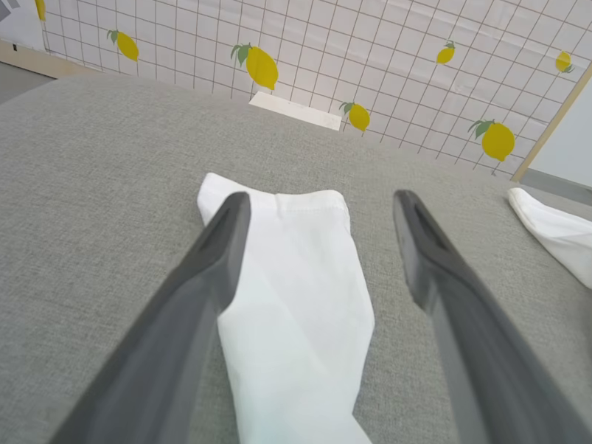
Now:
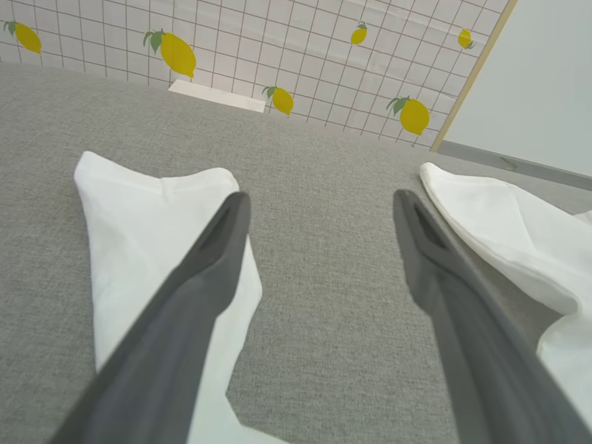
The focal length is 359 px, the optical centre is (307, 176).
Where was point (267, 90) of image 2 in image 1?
[344, 106]
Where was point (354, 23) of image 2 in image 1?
[442, 42]
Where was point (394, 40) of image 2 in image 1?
[483, 61]
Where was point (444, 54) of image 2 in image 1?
[538, 77]
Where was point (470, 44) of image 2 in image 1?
[569, 68]
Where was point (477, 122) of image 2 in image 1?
[570, 151]
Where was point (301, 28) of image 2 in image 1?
[386, 45]
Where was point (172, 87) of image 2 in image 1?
[254, 99]
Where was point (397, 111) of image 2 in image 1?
[479, 134]
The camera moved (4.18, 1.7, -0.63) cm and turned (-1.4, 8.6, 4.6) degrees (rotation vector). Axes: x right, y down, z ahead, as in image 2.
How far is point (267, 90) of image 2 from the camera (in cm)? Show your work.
Same point in image 1: (344, 106)
Lens distortion: small
Corrected for the turn = (344, 106) rotated by (1.4, -8.6, -4.6) degrees = (284, 96)
Shift in x = 284 - 267 = 17 px
Pixels from centre = 284 - 307 = -23 px
Depth = (focal length * move right - pixels from centre * move ahead) / shift = (359 * 4.18 - (-23) * (-0.63)) / 17 = (1500.62 - 14.49) / 17 = 1486.13 / 17 = 87.4 cm
